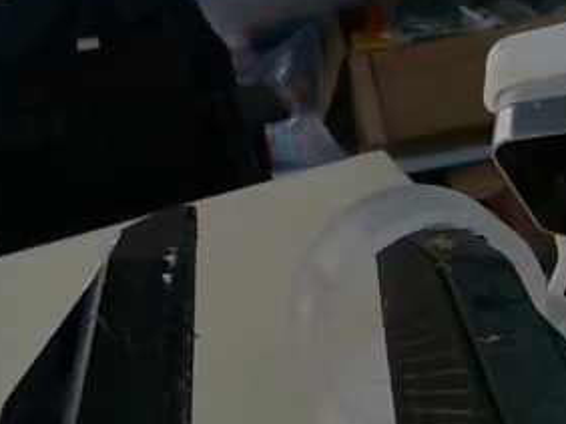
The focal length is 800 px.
Q1. does pixel (546, 129) sit further than 100 mm away from the lens
A1. Yes

Q2. What's the spatial distance between pixel (57, 336) and pixel (438, 412)? Reply in plain English.
A2. It comes to 38 mm.

Q3. I'd like the distance from the camera to pixel (554, 49). Reply in plain English.
A3. It's about 168 mm away.

Q4. Give the depth of pixel (522, 374) relative to the camera. Reply in plain English.
A4. 70 mm or so.

Q5. So how far away from us is pixel (57, 336) in this picture? Reply in plain English.
A5. The camera is 74 mm from pixel (57, 336).

Q6. From the camera's point of view, is pixel (438, 412) or pixel (474, 23) farther away? Reply in plain English.
A6. I'd go with pixel (474, 23).

Q7. Can you tell how far pixel (544, 111) is from the camera? Reply in plain English.
A7. I'd say 166 mm.

